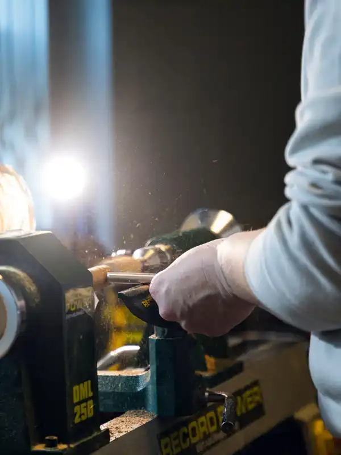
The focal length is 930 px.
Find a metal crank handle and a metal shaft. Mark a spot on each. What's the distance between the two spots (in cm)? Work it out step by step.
Metal crank handle: pixel (226, 410), depth ≈ 126.2 cm
Metal shaft: pixel (129, 278), depth ≈ 129.4 cm
Gap across the image ≈ 22.2 cm
Depth gap = 129.4 - 126.2 = 3.2 cm
Total distance = sqrt(gap across the image^2 + depth gap^2) = sqrt(22.2^2 + 3.2^2) = 22.4 cm
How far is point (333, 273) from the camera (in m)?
0.998
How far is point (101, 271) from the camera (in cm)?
126.7
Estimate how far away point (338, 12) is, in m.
0.996
